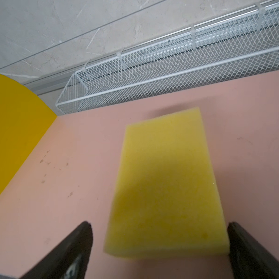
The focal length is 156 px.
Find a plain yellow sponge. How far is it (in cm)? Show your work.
Pixel: (164, 184)
Edges: (143, 121), (168, 256)
Span in pixels = √((168 - 143)² + (256 - 121)²) = 137 px
True span ≈ 9.1 cm
Distance = focal length · true span / span in pixels = 156 · 9.1 / 137 = 10.4 cm
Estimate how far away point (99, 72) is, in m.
0.338
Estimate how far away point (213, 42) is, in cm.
27.9
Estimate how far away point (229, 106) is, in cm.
16.3
